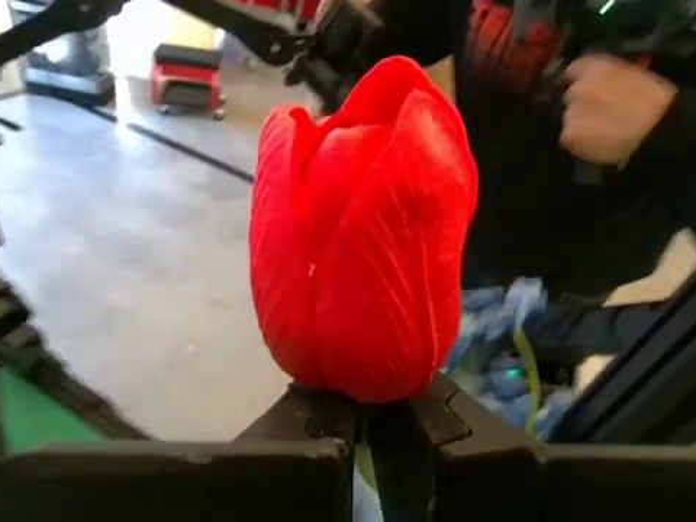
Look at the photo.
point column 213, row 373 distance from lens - 5 feet
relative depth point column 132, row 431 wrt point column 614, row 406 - 1 foot
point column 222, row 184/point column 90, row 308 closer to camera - point column 90, row 308
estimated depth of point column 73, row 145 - 8 feet
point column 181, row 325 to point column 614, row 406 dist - 5 feet
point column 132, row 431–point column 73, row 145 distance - 8 feet
